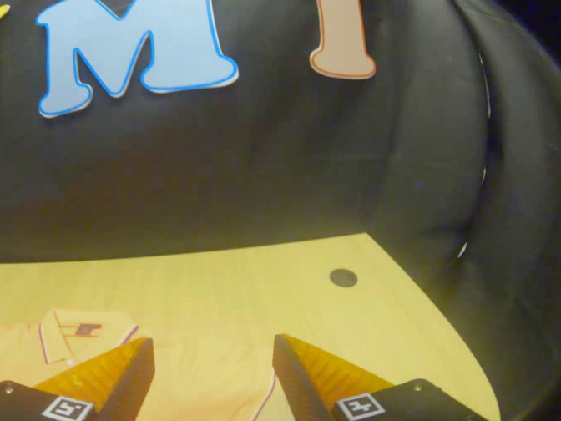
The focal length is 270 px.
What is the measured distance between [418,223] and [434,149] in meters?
0.20

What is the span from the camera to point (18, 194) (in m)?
0.35

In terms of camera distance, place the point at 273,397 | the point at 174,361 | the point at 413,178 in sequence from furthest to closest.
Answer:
1. the point at 413,178
2. the point at 174,361
3. the point at 273,397

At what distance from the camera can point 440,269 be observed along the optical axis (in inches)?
24.25

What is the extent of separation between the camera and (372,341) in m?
0.34

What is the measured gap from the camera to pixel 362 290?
0.46 m

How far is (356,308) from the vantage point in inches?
16.17

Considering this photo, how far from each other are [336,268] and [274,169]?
0.25m

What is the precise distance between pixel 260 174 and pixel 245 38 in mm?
290

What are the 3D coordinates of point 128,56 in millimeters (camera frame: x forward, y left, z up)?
(320, 224, 300)

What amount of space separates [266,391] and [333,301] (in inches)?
8.31

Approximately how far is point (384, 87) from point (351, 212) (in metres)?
0.33

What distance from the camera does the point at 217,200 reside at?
50.7cm

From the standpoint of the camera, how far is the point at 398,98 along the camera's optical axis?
49.5 cm

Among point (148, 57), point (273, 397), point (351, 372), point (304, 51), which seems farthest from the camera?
point (304, 51)

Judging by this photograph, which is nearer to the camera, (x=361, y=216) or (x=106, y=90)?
(x=106, y=90)

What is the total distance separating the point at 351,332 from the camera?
36.2cm

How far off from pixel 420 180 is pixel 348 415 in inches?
23.63

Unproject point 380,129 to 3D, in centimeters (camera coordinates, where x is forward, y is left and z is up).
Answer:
(52.1, -22.1, 19.4)

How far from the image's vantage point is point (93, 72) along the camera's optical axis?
0.31 m

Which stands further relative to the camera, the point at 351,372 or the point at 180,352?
the point at 180,352

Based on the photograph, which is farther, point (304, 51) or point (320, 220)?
point (320, 220)

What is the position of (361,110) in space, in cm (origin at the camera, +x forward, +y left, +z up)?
(49.3, -17.5, 22.6)
